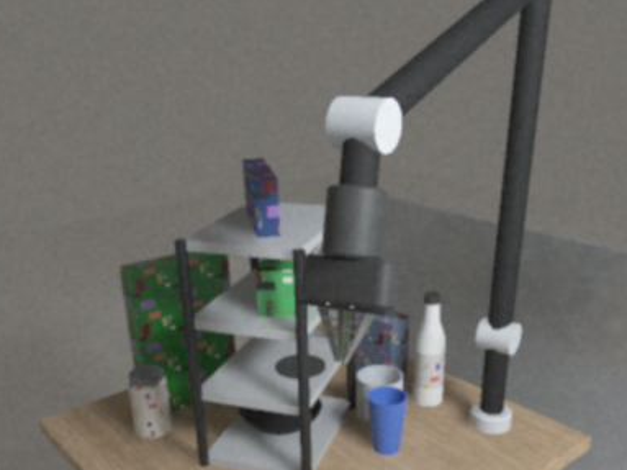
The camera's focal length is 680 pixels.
So which is further, the box seen at x=261, y=197 or the point at x=167, y=272?
The point at x=167, y=272.
Estimate the camera's range to the point at x=272, y=447. A rough figure will do.
4 ft.
What's the camera depth reading for the bottle seen at x=429, y=354? A rough figure will do.
4 ft.
Estimate the distance between the camera and the point at x=246, y=428. A rough figure will do.
4 ft.
Looking at this photo, what's the depth of the point at x=374, y=428? A rough figure will do.
4 ft.
Along the viewing direction, how far away is the point at x=488, y=405? A rough figure will do.
4 ft.
